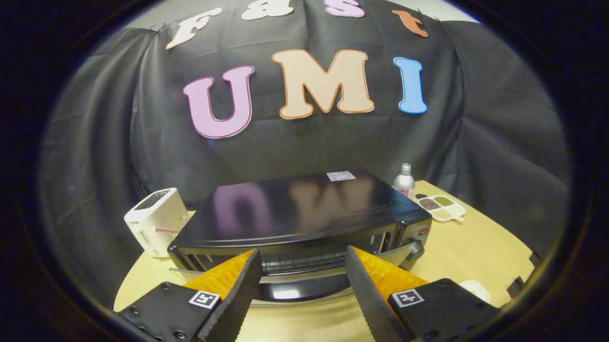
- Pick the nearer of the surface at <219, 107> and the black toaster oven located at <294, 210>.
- The black toaster oven located at <294, 210>
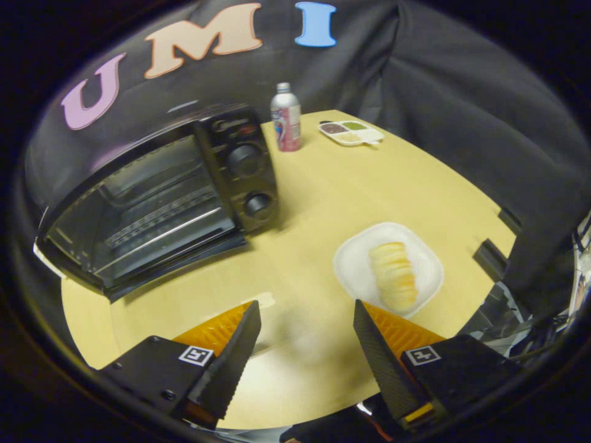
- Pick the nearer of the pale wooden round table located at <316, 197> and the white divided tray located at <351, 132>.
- The pale wooden round table
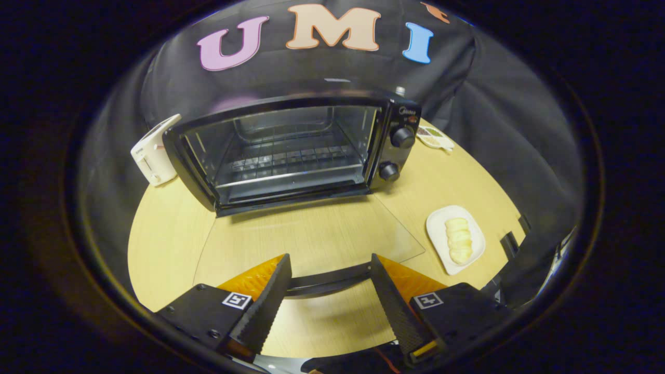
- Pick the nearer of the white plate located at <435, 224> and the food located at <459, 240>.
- The food
